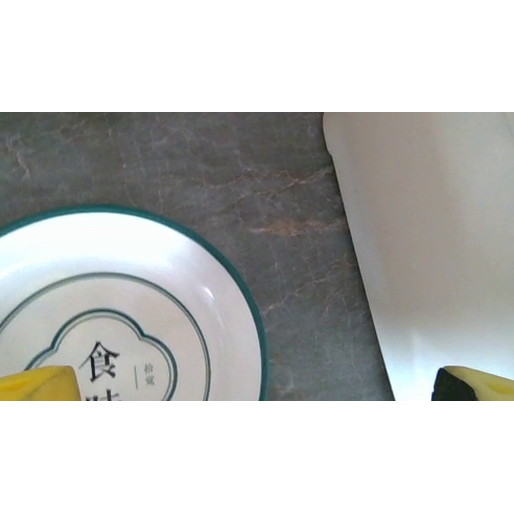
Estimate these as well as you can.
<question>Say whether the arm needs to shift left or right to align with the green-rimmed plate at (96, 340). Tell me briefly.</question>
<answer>Left, that's it.</answer>
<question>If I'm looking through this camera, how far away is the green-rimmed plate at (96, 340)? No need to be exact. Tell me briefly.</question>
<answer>Depth: 22 cm.</answer>
